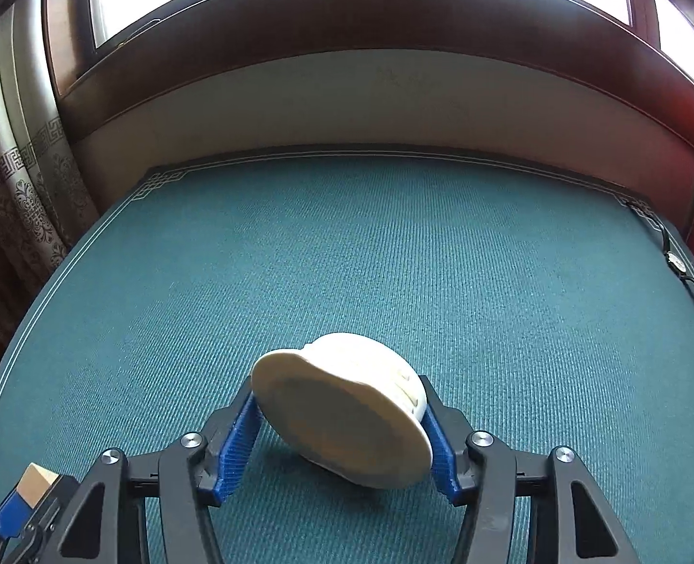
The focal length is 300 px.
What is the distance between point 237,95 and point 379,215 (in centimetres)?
25.7

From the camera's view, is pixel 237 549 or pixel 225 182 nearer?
pixel 237 549

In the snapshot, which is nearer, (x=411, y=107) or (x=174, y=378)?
(x=174, y=378)

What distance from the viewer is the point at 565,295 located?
155 millimetres

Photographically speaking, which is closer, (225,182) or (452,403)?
(452,403)

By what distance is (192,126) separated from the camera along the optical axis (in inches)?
13.14

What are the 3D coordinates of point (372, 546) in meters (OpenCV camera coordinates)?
(0.011, 0.099, 0.079)

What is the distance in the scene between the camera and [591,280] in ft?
0.529

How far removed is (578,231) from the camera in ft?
0.657

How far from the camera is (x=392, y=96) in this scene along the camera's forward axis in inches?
11.25

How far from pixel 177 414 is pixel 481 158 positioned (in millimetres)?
358

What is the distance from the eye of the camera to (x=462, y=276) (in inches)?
6.79

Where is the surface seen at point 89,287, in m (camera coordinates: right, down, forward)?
(-0.241, 0.000, 0.202)

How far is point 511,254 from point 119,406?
0.267 metres

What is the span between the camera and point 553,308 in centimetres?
14.9

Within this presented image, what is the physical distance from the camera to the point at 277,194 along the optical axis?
0.858 feet

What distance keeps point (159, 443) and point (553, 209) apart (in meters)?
0.343

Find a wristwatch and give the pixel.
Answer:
(674, 263)
